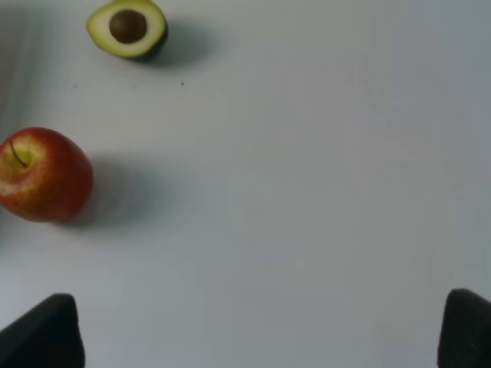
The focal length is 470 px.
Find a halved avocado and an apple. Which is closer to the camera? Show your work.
Halved avocado: at (130, 28), depth ≈ 46.4 cm
Apple: at (47, 172), depth ≈ 38.0 cm
Comparison: 38.0 < 46.4
Closer to the camera: apple
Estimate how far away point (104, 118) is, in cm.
47.4
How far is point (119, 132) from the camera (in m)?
0.467
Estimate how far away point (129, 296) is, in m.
0.409
